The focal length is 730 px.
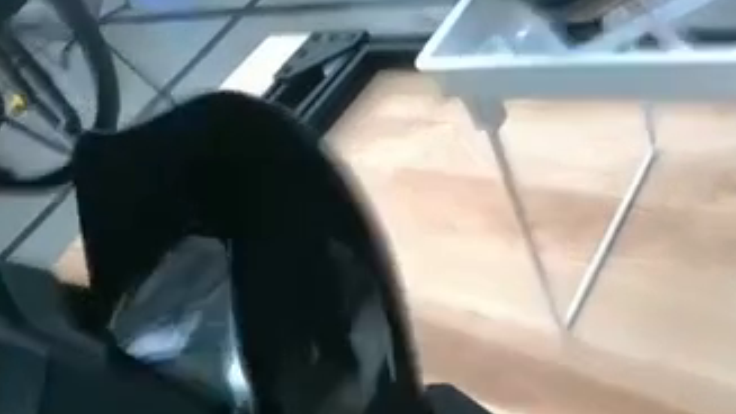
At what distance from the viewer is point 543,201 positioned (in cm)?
39.6

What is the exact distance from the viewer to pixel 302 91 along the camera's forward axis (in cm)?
57.8

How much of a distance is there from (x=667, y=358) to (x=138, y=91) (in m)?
2.80

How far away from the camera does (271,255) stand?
4.98 inches

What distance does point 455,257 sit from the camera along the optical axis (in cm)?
39.3

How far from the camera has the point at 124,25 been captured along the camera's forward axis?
3484 millimetres

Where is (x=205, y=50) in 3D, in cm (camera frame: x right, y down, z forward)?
(-62.0, -58.9, 284.6)

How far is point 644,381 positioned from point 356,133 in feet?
0.94

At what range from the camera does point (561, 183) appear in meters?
0.40

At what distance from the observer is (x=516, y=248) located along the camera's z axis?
1.245 ft

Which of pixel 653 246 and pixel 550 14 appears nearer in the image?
pixel 550 14

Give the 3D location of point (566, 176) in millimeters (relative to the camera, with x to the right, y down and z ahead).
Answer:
(107, -16, 402)

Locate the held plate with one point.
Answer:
[250, 329]

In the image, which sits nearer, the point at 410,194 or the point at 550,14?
the point at 550,14

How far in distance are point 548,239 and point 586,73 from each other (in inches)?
6.88

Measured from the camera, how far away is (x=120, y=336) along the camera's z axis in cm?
14.7

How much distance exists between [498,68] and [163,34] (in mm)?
3148

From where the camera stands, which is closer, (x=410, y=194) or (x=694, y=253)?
(x=694, y=253)
